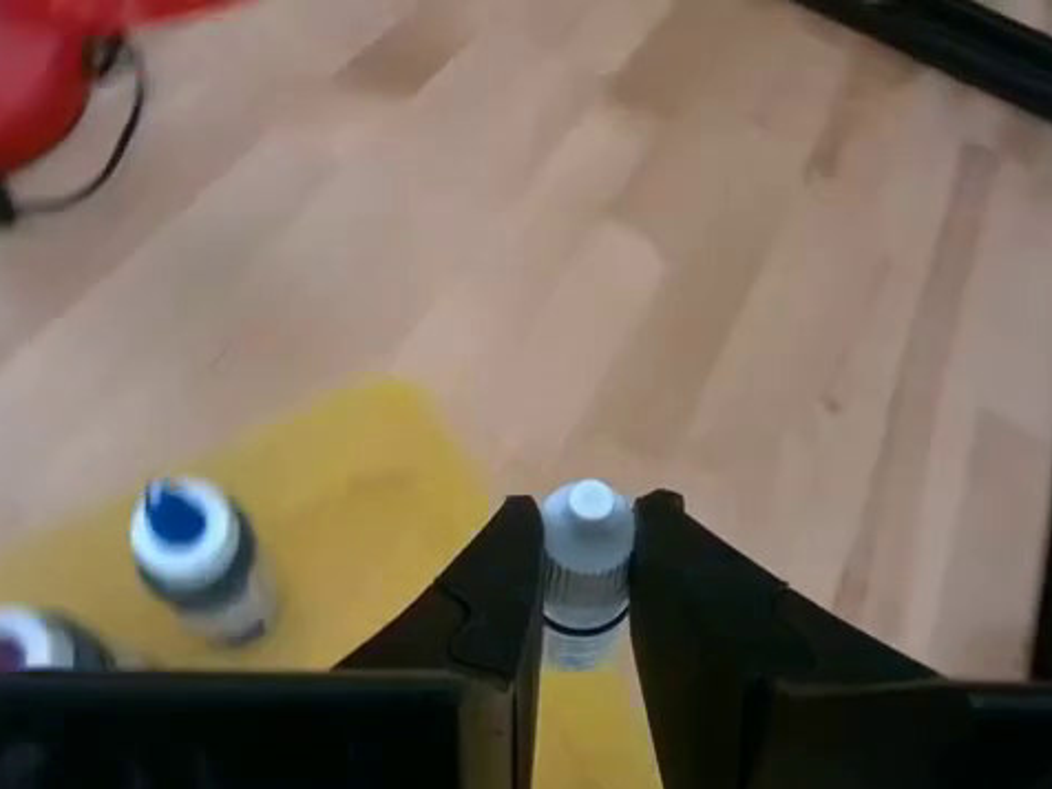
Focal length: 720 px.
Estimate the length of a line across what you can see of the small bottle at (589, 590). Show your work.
Physical size ≈ 2.7 cm
Opposite edges: (588, 480), (591, 666)
Apparent size = √((591 − 588)² + (666 − 480)²) = 186 px
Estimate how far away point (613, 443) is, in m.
0.348
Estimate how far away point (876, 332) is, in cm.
41.3
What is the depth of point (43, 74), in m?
0.368
